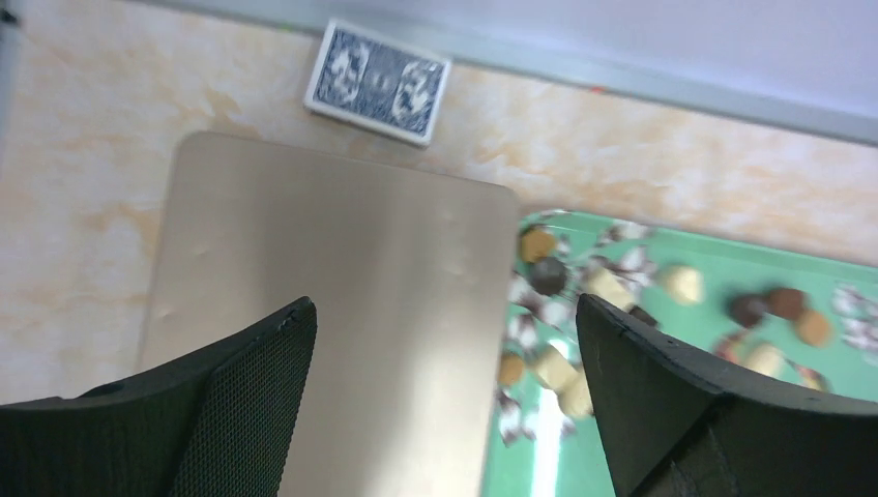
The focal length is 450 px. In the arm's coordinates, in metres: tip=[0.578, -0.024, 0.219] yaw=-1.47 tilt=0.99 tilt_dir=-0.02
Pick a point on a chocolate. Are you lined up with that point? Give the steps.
Chocolate: pixel (748, 308)
Spot straight below the gripper: (412, 303)
Error right in the image: about 0.271 m
Error up in the image: about -0.005 m
Image right, in the arm's axes = (cos(yaw), sin(yaw)) = (cos(-1.47), sin(-1.47)) = (0.101, -0.995)
Image up, in the arm's axes = (-sin(yaw), cos(yaw)) = (0.995, 0.101)
Move = error right * image right + error up * image up = 0.271 * (0.101, -0.995) + (-0.005) * (0.995, 0.101) = (0.022, -0.270) m
New position = tip + move = (0.578, -0.024) + (0.022, -0.270) = (0.600, -0.294) m
Length of the move = sqrt(0.022^2 + (-0.270)^2) = 0.271 m
Lined up (within 0.02 m)? 0.271 >= 0.02, so no
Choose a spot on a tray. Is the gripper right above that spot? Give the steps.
Tray: pixel (547, 461)
Spot straight below the gripper: (412, 303)
Error right in the image: about 0.111 m
Error up in the image: about -0.121 m
Image right, in the arm's axes = (cos(yaw), sin(yaw)) = (cos(-1.47), sin(-1.47)) = (0.101, -0.995)
Image up, in the arm's axes = (-sin(yaw), cos(yaw)) = (0.995, 0.101)
Move = error right * image right + error up * image up = 0.111 * (0.101, -0.995) + (-0.121) * (0.995, 0.101) = (-0.109, -0.123) m
New position = tip + move = (0.578, -0.024) + (-0.109, -0.123) = (0.469, -0.147) m
Length of the move = sqrt((-0.109)^2 + (-0.123)^2) = 0.164 m
Lined up (within 0.02 m)? 0.164 >= 0.02, so no
